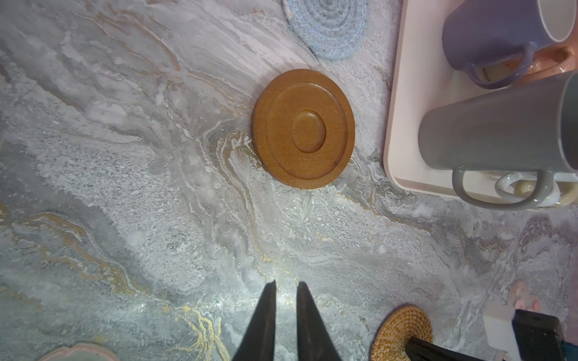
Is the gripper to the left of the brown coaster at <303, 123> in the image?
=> yes
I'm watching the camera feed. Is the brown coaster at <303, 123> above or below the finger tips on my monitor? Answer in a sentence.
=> In the picture, the brown coaster at <303, 123> is above the finger tips.
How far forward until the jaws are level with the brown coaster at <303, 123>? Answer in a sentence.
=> Measured along the approach axis, the fingertips are short of the brown coaster at <303, 123> by 14.2 centimeters.
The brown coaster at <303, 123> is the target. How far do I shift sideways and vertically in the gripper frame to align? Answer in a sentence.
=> To line the gripper up with the brown coaster at <303, 123> in its own frame, it should move 1.9 centimeters right and 4.1 centimeters up.
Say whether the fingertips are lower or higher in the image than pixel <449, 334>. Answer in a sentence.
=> In the image, the fingertips appear higher than pixel <449, 334>.
